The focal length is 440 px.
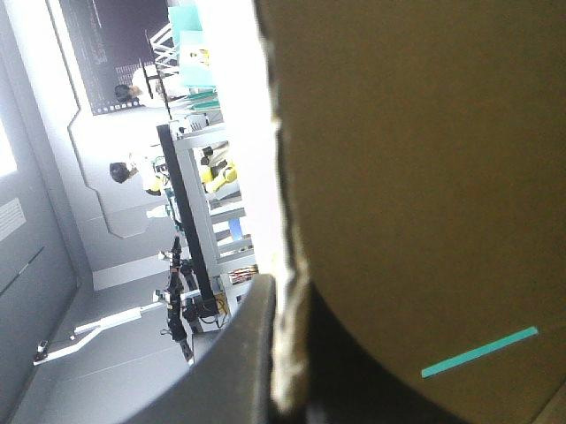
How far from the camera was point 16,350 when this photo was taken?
3949mm

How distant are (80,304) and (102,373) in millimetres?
1364

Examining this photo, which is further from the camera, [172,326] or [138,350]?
[138,350]

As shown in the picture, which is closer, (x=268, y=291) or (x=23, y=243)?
(x=268, y=291)

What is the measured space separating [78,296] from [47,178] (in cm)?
149.1

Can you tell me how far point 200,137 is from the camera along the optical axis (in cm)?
198.5

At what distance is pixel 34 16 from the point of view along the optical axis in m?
4.959

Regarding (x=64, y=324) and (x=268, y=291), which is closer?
(x=268, y=291)

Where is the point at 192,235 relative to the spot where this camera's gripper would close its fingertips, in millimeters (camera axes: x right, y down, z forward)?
(-386, 169, 1813)

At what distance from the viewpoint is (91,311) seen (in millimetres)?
5168

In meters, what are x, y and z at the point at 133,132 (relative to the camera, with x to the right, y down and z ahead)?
(-1.810, -0.727, 5.468)

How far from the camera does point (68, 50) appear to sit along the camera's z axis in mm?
5108

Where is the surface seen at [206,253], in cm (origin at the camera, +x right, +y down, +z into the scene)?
(-33.6, 29.4, 201.5)

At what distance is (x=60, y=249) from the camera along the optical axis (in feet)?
17.421

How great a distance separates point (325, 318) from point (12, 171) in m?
5.358

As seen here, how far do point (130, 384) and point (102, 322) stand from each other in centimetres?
202.5

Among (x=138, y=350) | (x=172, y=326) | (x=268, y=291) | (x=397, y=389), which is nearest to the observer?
(x=397, y=389)

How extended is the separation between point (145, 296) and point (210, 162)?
2.570m

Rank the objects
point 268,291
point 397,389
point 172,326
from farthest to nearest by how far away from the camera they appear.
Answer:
point 172,326 → point 268,291 → point 397,389

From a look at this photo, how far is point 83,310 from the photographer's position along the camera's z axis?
5201 mm

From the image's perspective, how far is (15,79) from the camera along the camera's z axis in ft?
16.273

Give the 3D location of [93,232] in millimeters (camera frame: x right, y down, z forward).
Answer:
(-2363, 542, 5593)

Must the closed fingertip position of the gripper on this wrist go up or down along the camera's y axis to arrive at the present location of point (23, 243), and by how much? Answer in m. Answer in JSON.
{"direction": "down", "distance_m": 0.514}

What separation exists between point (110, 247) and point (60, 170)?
115.1 centimetres

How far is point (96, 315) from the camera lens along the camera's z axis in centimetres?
507.0

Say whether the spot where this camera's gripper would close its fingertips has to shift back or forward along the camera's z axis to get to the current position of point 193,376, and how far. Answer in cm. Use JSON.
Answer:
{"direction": "back", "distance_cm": 4.9}

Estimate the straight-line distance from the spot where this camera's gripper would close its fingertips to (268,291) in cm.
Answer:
1.9
